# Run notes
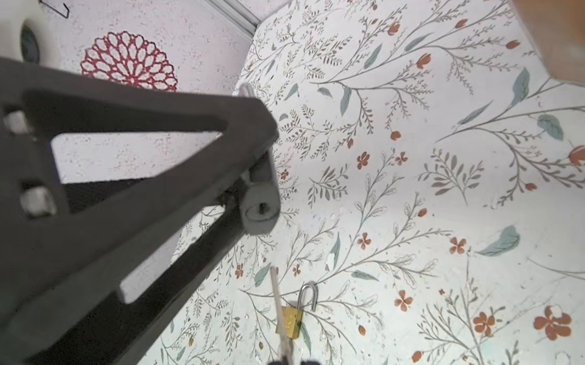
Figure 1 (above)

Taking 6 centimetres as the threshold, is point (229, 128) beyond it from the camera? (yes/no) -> yes
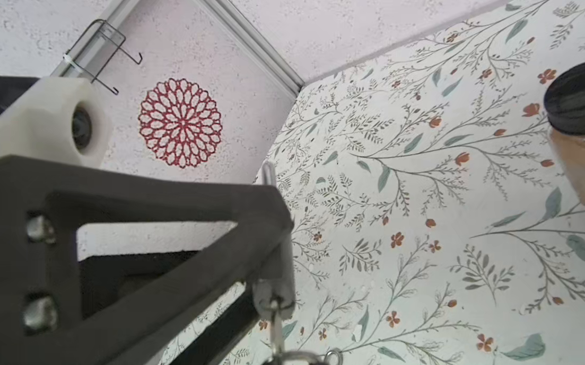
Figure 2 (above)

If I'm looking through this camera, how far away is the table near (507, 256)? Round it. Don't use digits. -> twenty-nine centimetres
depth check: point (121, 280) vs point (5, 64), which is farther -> point (5, 64)
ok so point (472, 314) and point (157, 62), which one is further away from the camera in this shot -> point (157, 62)
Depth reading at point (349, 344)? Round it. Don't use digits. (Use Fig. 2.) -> thirty-five centimetres
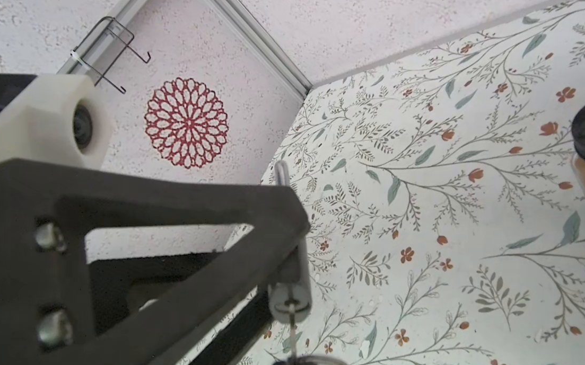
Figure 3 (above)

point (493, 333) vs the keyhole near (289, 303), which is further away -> point (493, 333)
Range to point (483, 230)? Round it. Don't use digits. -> thirty-three centimetres
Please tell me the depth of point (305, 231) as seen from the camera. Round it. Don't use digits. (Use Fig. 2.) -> fifty-one centimetres
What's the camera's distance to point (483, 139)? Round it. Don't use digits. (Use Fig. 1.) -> twenty-six centimetres
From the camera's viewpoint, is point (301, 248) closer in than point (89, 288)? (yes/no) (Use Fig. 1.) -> no
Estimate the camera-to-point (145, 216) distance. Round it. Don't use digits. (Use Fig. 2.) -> ten centimetres
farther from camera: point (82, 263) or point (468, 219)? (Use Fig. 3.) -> point (468, 219)
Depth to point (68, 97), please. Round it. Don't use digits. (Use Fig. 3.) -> fourteen centimetres
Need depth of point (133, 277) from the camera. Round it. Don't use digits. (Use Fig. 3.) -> thirteen centimetres
